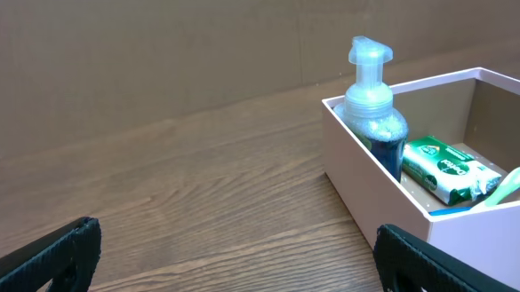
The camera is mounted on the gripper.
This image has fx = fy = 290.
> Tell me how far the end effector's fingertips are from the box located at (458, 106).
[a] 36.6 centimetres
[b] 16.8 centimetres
[a]
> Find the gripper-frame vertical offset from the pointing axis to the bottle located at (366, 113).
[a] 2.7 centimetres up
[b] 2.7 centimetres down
[b]
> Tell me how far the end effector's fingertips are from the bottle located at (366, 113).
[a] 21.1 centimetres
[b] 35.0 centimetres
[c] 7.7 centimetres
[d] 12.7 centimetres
[a]
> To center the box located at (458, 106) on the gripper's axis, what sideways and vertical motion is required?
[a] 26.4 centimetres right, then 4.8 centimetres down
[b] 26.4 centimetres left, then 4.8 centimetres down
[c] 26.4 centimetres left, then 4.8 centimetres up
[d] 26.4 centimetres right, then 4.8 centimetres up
[a]
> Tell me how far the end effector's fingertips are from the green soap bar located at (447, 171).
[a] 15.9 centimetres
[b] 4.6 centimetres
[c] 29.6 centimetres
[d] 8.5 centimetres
[c]
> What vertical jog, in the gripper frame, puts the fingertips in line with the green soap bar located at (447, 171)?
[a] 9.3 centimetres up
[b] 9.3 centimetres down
[b]
